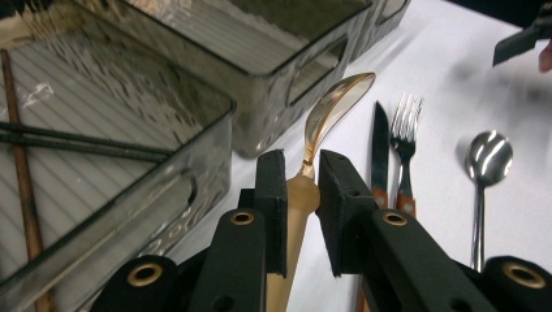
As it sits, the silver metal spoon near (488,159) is 2.0 cm tall.
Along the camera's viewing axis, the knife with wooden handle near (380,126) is 24.5 cm out.
